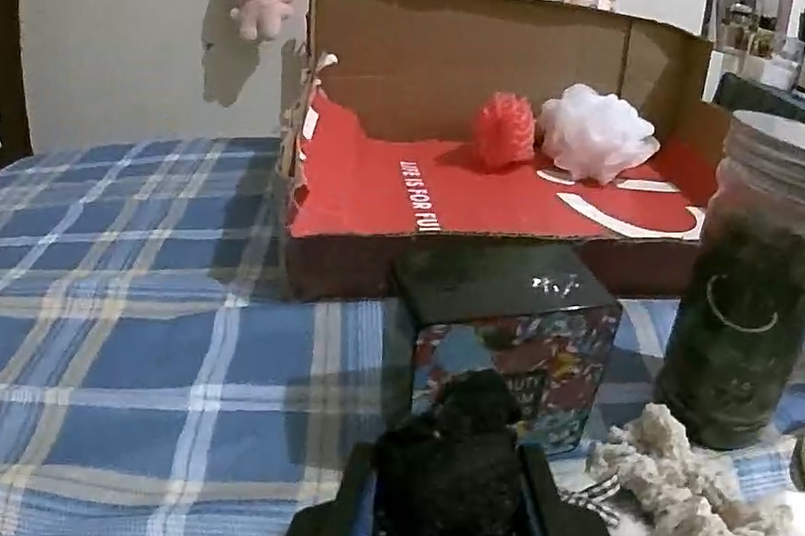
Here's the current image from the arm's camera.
1. To approach the black knitted toy at x=453, y=500 from the side facing the white puff at x=597, y=133, do I come in from the left or right, in the camera view?
right
2. Were the photo printed and hung upside down on a wall, which of the black knitted toy at x=453, y=500 or the white puff at x=597, y=133 would be seen nearer the ceiling?
the black knitted toy
